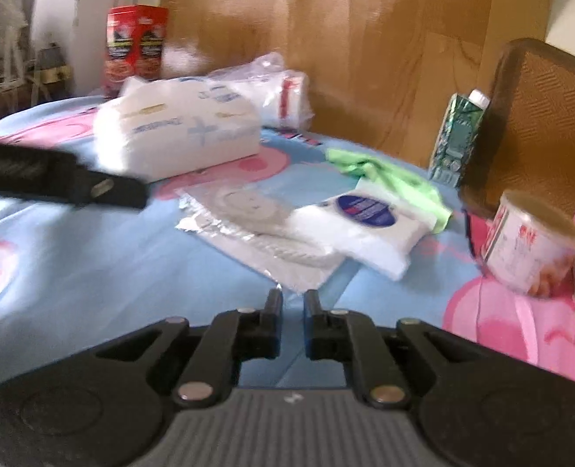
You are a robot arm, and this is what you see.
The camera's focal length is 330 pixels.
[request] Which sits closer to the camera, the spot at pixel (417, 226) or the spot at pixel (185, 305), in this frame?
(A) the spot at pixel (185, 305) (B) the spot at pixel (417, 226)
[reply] (A)
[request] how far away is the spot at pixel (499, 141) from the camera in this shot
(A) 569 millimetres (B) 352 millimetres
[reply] (B)
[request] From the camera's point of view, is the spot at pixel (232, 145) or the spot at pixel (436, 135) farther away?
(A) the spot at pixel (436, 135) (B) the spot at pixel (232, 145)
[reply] (A)
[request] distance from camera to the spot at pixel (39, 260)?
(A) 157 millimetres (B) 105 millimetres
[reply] (A)
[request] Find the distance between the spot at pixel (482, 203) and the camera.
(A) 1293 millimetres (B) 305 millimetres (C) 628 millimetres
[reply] (B)
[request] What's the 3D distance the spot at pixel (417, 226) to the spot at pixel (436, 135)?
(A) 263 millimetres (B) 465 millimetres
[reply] (A)
